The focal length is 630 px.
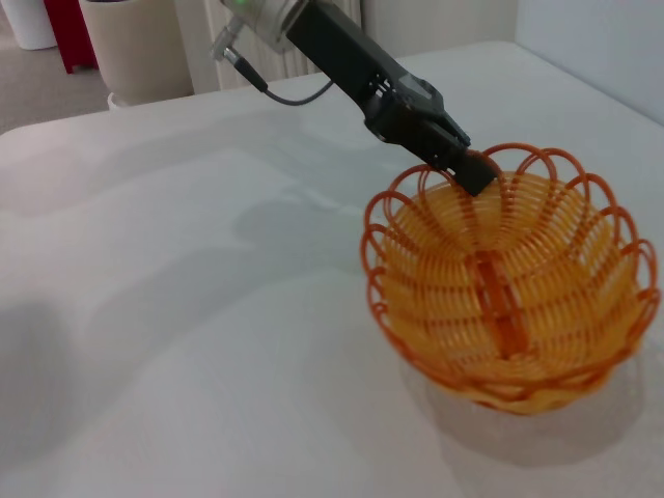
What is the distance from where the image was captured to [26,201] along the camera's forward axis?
528 mm

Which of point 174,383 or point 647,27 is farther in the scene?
point 647,27

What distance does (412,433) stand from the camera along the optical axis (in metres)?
0.303

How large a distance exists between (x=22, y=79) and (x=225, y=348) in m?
2.245

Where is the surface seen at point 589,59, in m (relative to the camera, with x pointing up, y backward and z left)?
(0.188, -0.623, -0.247)

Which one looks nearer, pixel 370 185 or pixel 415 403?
pixel 415 403

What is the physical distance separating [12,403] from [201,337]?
0.104m

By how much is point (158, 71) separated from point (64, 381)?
1.460 m

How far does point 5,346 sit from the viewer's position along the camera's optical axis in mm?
381

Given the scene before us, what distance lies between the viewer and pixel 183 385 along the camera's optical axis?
1.122 ft

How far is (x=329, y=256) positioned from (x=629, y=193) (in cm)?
22.4

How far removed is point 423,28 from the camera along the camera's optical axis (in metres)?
1.067

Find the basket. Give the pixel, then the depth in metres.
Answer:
(513, 300), 0.348 metres

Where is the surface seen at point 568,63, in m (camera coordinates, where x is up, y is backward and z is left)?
(0.194, -0.659, -0.238)

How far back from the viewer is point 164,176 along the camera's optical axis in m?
0.543

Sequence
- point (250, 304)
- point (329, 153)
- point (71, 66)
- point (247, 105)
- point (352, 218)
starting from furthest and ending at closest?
1. point (71, 66)
2. point (247, 105)
3. point (329, 153)
4. point (352, 218)
5. point (250, 304)

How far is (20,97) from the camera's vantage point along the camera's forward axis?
6.884 ft

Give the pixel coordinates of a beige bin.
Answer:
[136,47]

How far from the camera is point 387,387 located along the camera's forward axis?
1.076ft
